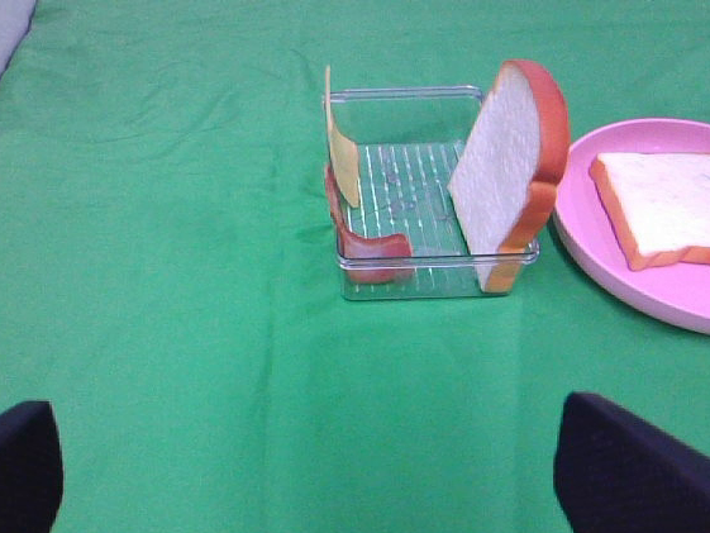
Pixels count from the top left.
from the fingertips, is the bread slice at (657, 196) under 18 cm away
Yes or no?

no

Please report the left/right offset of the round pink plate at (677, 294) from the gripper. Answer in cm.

I'd say 26.4 cm right.

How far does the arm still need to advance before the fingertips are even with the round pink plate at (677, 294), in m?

It's 0.303 m.

